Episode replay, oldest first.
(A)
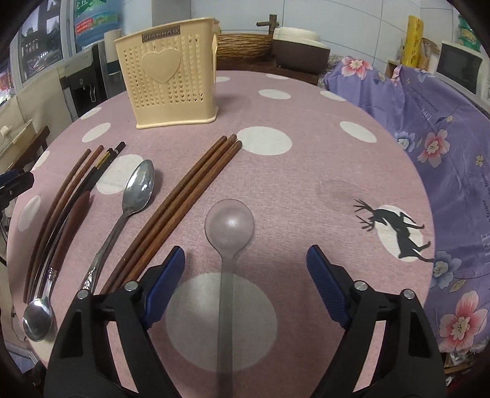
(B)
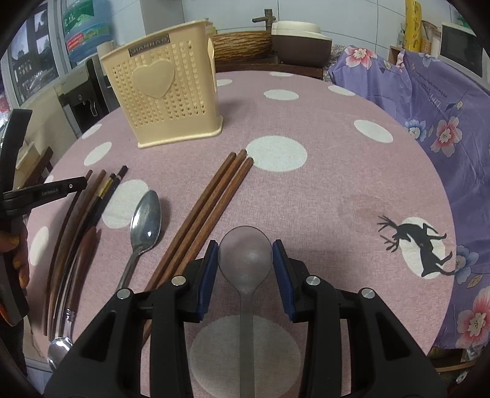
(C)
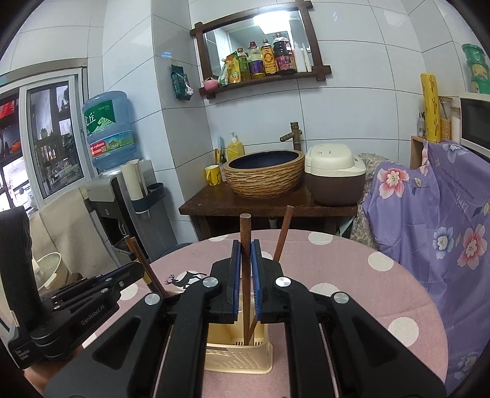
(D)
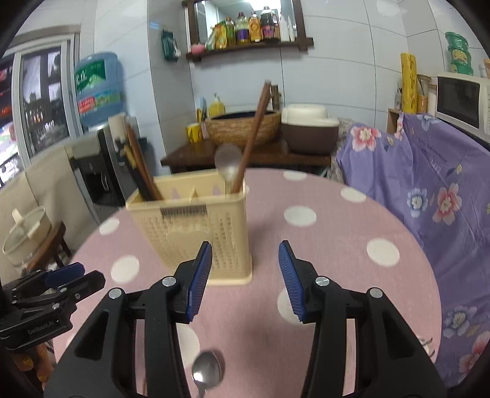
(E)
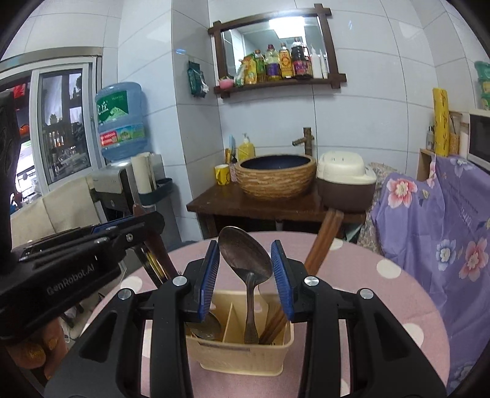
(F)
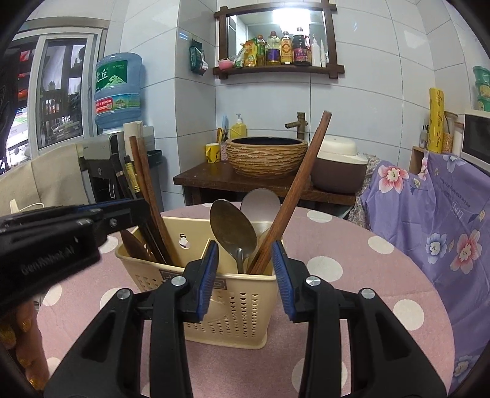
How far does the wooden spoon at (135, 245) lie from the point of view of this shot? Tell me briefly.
It's about 137 millimetres away.
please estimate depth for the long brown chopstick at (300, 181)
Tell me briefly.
Approximately 152 millimetres.
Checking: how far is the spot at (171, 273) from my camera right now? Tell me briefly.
Around 125 millimetres.
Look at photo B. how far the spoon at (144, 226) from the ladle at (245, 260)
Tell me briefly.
Approximately 89 millimetres.
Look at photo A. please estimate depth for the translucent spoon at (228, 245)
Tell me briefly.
About 130 millimetres from the camera.
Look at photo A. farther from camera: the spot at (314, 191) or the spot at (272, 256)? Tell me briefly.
The spot at (314, 191), I'd say.
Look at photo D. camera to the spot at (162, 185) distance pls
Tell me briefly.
The spot at (162, 185) sits about 247 millimetres away.
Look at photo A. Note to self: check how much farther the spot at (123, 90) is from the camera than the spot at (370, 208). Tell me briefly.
Roughly 572 millimetres farther from the camera.
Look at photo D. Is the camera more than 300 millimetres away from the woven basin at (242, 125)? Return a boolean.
True
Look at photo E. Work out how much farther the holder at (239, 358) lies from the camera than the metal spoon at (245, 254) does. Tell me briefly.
Approximately 36 millimetres.
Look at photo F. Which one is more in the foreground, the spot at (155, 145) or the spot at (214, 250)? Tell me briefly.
That's the spot at (214, 250).
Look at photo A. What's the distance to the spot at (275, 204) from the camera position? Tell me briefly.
About 160 millimetres from the camera.
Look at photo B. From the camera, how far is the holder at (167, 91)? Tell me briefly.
Maybe 187 millimetres.
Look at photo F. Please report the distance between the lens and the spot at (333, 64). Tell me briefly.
Approximately 751 millimetres.
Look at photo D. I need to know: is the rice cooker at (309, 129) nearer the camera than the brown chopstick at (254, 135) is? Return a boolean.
False
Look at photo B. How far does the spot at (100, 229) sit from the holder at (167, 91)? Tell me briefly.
Estimated: 177 millimetres.
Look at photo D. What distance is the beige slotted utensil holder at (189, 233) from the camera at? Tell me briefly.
Roughly 205 millimetres.
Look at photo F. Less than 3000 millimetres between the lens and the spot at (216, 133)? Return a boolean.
True
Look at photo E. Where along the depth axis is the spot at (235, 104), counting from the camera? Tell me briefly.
The depth is 1060 millimetres.
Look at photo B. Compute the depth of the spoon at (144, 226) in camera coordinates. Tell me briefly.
Roughly 138 millimetres.
